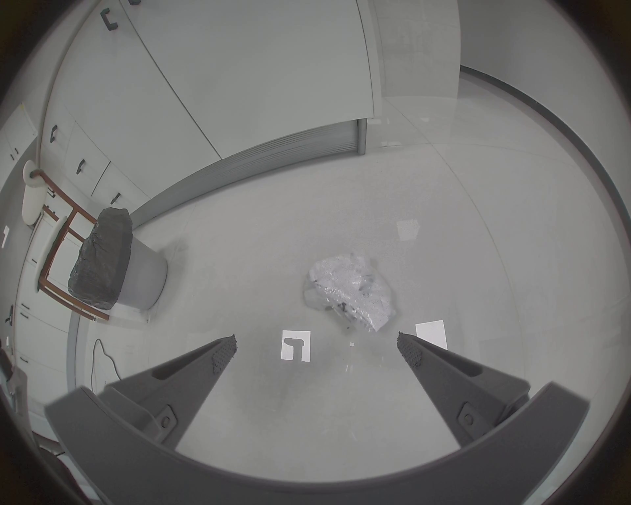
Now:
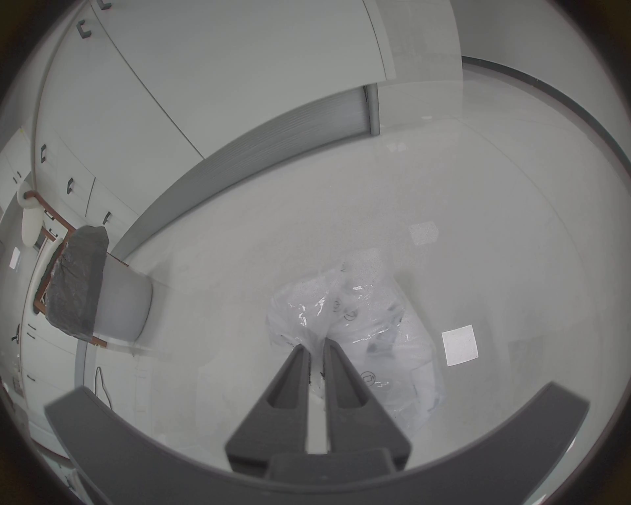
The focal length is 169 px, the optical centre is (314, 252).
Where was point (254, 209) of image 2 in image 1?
[261, 206]
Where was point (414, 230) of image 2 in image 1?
[371, 235]
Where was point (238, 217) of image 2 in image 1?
[247, 211]
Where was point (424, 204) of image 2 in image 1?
[382, 218]
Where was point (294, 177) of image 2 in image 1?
[293, 184]
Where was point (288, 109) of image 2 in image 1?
[294, 130]
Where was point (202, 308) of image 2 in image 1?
[220, 279]
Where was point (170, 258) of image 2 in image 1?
[182, 240]
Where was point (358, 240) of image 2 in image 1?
[335, 238]
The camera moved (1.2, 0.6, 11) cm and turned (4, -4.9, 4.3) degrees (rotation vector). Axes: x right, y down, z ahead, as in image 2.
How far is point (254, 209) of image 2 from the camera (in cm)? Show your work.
Same point in image 1: (261, 206)
Lens distortion: small
With the camera's turn undone = (261, 206) rotated by (-4, 4.9, -4.3) degrees = (274, 223)
Shift in x = 274 − 254 = 20 px
Pixels from centre = 274 − 314 = -40 px
Depth = (focal length × move right − pixels from centre × move ahead) / shift = (169 × 1.2 − (-40) × 11) / 20 = (202.8 − (-440)) / 20 = 642.8 / 20 = 32.1 cm
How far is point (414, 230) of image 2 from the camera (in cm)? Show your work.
Same point in image 1: (371, 235)
Lens distortion: too large to triangulate
Estimated depth ≈ 17.2 cm
